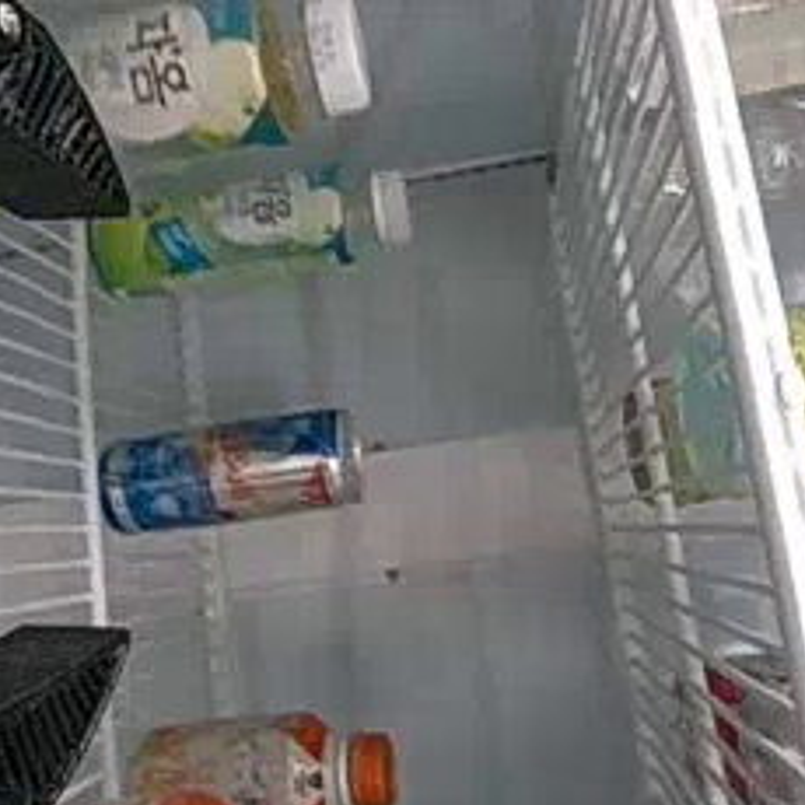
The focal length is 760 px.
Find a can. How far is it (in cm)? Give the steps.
Position in the image: (260, 467)
Opposite edges: (223, 424), (237, 521)
Span in pixels = √((237 − 223)² + (521 − 424)²) = 98 px
True span ≈ 5.1 cm
Distance from the camera = focal length × true span / span in pixels = 760 × 5.1 / 98 = 39.6 cm
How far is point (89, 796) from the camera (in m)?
0.382
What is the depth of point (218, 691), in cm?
53.4
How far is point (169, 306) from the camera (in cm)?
57.1
